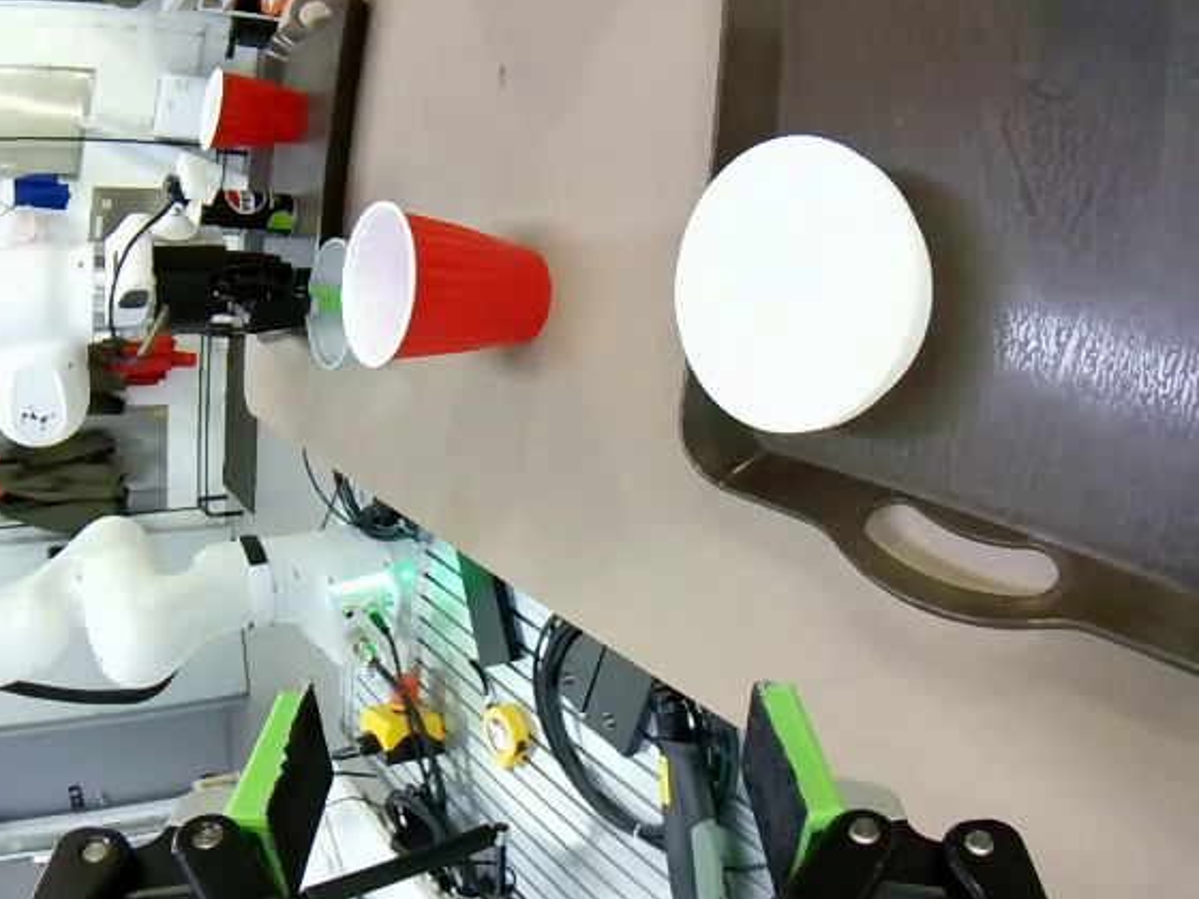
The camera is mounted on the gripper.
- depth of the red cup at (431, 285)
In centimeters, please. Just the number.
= 41.5
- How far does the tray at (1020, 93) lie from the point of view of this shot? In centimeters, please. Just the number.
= 22.7
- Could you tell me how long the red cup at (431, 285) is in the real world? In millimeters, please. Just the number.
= 130
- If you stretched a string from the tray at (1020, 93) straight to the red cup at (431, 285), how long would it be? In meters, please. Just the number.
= 0.308
